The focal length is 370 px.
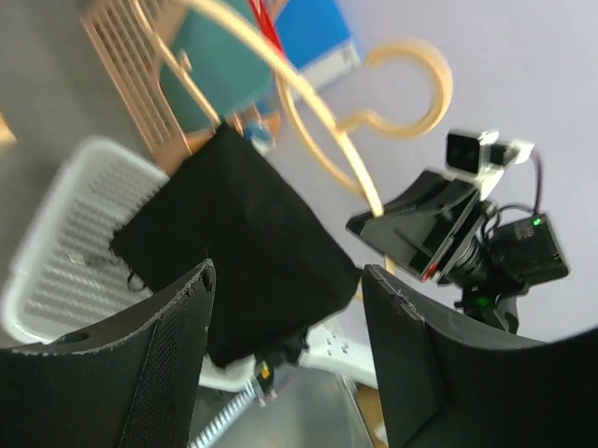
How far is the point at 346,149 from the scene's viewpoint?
288 mm

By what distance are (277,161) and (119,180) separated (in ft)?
1.51

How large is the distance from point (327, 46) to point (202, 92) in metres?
0.32

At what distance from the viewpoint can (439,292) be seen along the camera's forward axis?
2.691 ft

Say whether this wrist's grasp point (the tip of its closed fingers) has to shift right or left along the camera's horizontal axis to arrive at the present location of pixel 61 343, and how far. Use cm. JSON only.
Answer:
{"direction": "left", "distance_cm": 4.2}

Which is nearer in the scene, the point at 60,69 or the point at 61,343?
the point at 61,343

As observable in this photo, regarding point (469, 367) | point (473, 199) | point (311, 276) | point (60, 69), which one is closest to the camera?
point (469, 367)

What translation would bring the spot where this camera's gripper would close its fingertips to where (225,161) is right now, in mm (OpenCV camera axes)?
(-66, -78, 193)

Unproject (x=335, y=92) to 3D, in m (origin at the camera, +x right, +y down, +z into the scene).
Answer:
(0.079, -0.294, 0.808)

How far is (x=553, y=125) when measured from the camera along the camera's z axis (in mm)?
648

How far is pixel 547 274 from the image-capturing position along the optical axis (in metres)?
0.36

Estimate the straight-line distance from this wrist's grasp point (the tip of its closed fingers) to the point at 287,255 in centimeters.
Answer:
21.4

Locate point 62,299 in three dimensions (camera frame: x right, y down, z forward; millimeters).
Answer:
(-310, 95, 473)

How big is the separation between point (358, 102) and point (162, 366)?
30.89 inches

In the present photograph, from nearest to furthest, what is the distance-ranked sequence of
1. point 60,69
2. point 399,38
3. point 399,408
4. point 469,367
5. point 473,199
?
point 469,367 < point 399,408 < point 473,199 < point 60,69 < point 399,38

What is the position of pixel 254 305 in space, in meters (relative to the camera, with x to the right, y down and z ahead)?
(-0.046, 0.081, 0.374)

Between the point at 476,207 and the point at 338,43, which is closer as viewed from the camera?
the point at 476,207

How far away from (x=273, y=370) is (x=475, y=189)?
0.57 metres

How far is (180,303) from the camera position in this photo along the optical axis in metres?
0.10

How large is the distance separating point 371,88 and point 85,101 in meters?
0.54

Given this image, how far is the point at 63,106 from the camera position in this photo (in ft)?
1.81

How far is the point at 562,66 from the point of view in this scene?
619mm

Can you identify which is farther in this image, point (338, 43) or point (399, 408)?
point (338, 43)

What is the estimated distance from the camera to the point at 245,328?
0.39m

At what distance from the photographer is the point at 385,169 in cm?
80.8

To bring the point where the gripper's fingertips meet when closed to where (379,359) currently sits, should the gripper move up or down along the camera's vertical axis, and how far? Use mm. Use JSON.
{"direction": "down", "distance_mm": 25}

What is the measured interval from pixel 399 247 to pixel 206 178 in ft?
0.62
